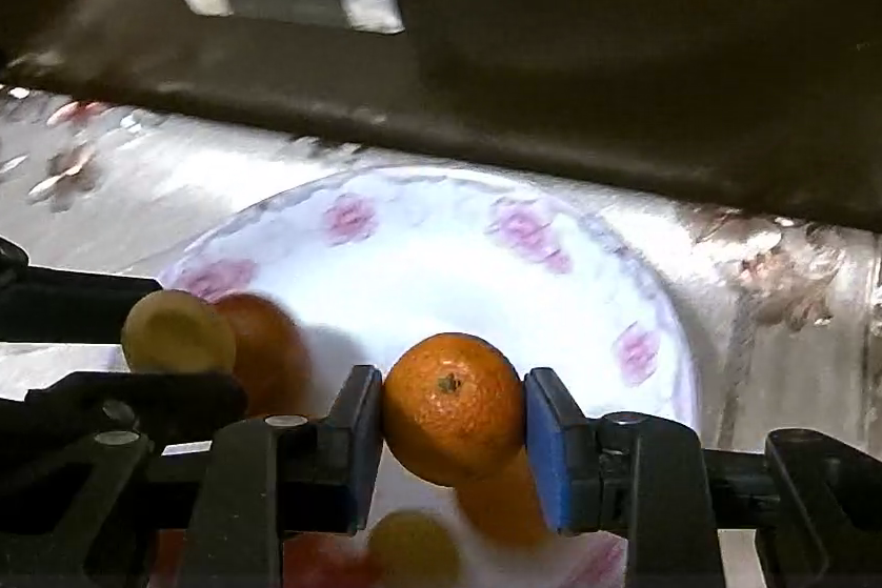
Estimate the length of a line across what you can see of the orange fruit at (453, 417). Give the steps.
True size ≈ 2.7 cm
Edges: (453, 333), (453, 485)
Apparent size = 485 − 333 = 152 px
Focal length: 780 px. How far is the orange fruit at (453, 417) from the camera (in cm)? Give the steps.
Distance from the camera = focal length × true size ÷ apparent size = 780 × 2.7 ÷ 152 = 13.9 cm
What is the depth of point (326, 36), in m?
0.287
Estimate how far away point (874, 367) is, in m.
0.222
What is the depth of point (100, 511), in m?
0.069
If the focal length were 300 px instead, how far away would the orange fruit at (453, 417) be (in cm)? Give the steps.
Distance from the camera = focal length × true size ÷ apparent size = 300 × 2.7 ÷ 152 = 5.3 cm
